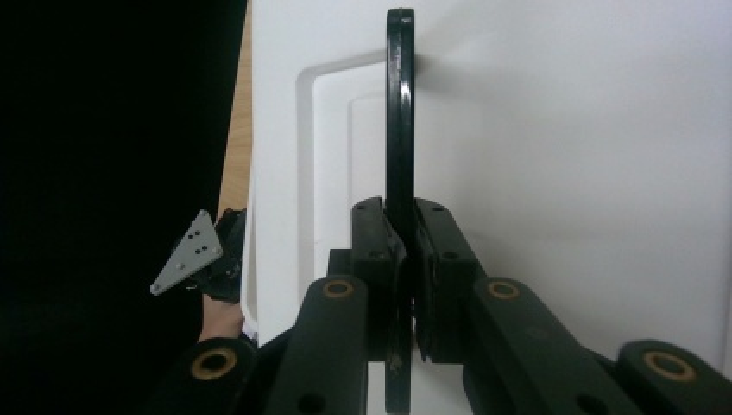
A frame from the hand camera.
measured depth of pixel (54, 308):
91.5 cm
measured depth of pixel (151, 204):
101.1 cm
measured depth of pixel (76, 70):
84.2 cm
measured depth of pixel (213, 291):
38.8 cm
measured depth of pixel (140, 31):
89.4 cm
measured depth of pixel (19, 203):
83.4 cm
